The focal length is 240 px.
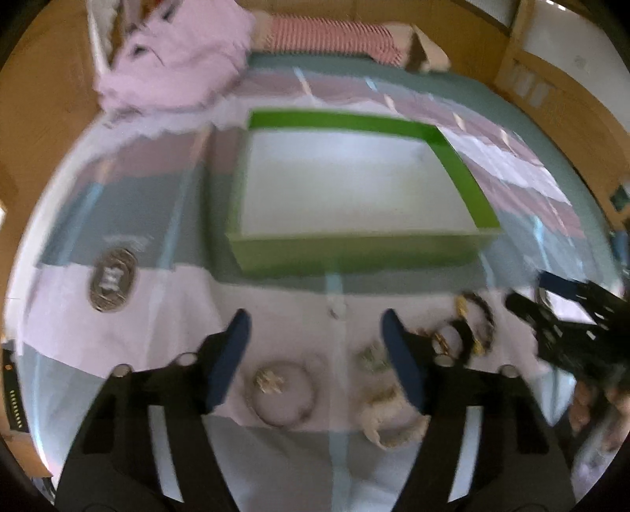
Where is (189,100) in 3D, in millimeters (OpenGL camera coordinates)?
(-252, 301, -369)

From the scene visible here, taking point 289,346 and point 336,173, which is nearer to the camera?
point 289,346

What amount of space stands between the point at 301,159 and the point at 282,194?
7.4cm

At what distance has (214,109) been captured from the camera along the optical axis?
0.40 metres

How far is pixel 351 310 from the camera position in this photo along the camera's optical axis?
0.23 m

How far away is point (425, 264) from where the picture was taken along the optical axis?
0.25 m

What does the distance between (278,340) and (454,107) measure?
721 millimetres

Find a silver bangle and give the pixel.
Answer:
[284, 398]

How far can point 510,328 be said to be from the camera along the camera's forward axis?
223mm

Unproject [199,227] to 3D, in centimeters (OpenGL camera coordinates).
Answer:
(-12.4, 2.4, -23.8)

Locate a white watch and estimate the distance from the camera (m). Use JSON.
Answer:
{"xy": [390, 422], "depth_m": 0.171}

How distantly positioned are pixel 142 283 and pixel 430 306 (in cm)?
31.1

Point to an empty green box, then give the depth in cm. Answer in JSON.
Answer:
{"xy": [354, 252], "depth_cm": 20.4}

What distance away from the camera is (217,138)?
341 millimetres

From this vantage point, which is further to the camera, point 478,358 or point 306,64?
point 306,64

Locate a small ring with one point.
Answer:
(335, 313)

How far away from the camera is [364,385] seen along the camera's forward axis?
0.620 ft

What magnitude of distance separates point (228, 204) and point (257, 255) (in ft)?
0.38

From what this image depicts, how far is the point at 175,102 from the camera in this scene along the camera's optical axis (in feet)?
1.19

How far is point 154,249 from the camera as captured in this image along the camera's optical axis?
234 millimetres
